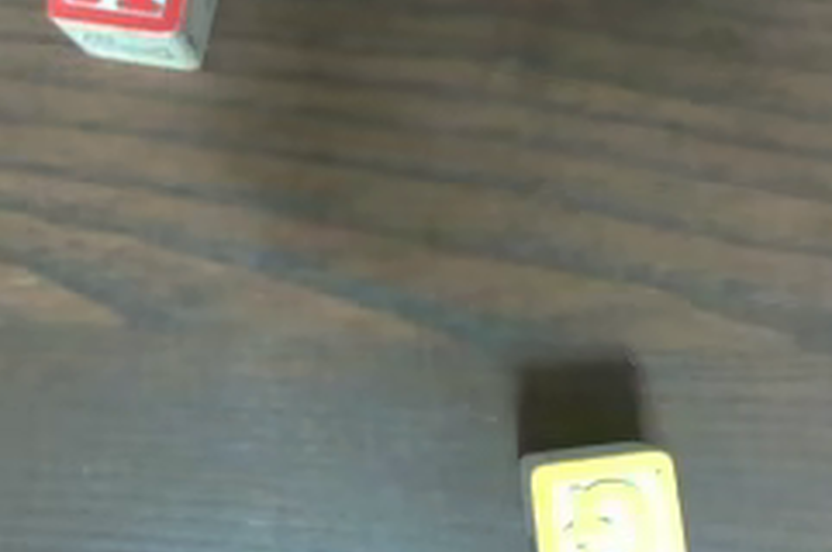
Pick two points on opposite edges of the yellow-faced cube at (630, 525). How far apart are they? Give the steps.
True span ≈ 3.0 cm
Endpoints: (537, 538), (681, 519)
Apparent span = √((681 - 537)² + (538 - 519)²) = 145 px
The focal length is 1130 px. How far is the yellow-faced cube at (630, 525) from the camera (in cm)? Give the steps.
Depth = focal length × true span / apparent span = 1130 × 3.0 / 145 = 23.4 cm
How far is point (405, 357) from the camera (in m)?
0.265
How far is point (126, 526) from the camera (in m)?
0.254
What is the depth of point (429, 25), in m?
0.282
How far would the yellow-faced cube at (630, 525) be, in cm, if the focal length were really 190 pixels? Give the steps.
Depth = focal length × true span / apparent span = 190 × 3.0 / 145 = 3.9 cm
